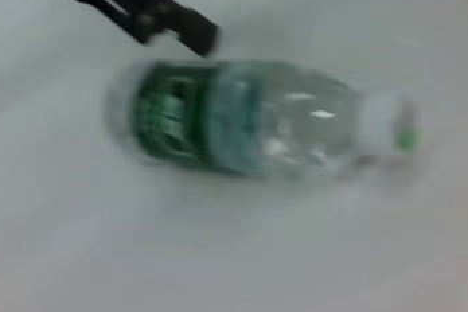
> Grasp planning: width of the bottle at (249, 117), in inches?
about 2.3 in
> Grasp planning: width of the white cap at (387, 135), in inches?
about 1.1 in
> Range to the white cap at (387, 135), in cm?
about 37.4 cm
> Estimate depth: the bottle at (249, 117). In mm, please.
about 401 mm
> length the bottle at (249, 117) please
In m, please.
about 0.162 m
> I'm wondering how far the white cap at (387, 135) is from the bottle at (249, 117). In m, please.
about 0.068 m
